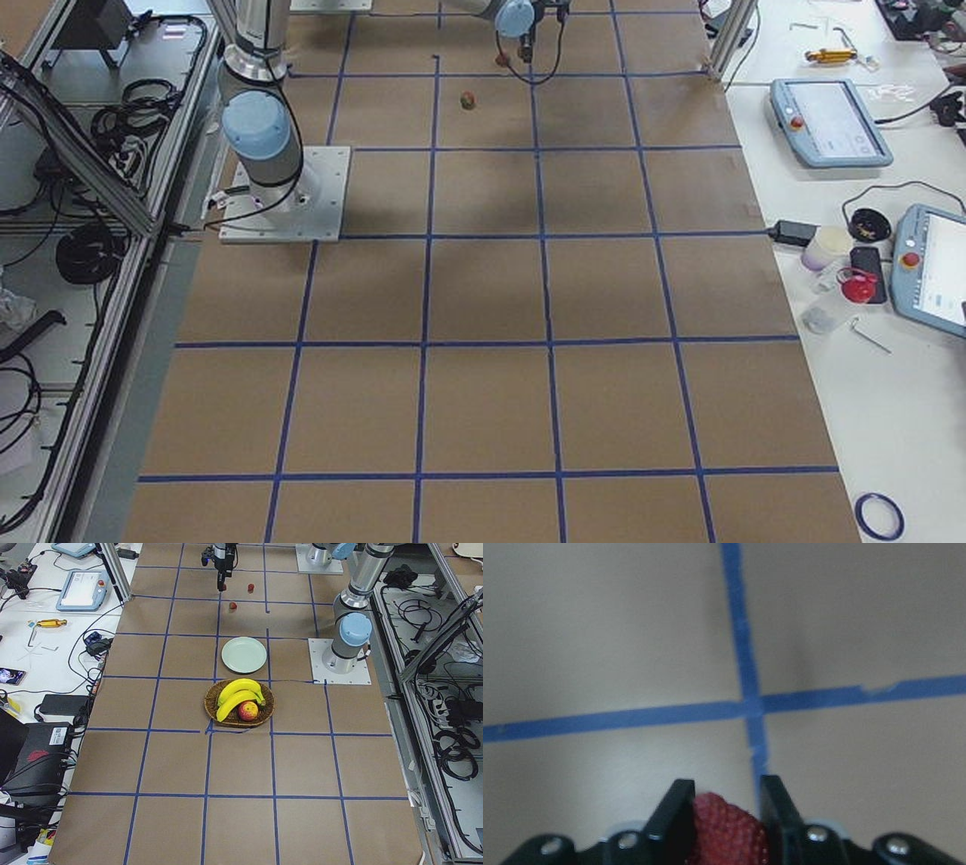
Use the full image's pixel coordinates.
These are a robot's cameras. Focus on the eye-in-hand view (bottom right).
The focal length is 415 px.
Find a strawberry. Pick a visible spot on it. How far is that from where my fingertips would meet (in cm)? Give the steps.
Where the fingertips would meet: pixel (723, 801), depth ≈ 16.0 cm
Strawberry: pixel (722, 834), depth ≈ 12.7 cm
Ahead = object depth - fingertip depth = 12.7 - 16.0 = -3.3 cm
Right of the fingertips ≈ -0.3 cm
Down from the fingertips ≈ -0.2 cm
Total distance = sqrt(ahead^2 + right^2 + down^2) = sqrt((-3.3)^2 + (-0.3)^2 + (-0.2)^2) = 3.3 cm
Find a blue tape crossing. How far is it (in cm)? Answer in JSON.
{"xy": [752, 703], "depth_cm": 20.8}
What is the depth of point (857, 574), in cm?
19.6
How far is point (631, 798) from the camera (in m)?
0.222
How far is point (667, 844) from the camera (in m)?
0.111
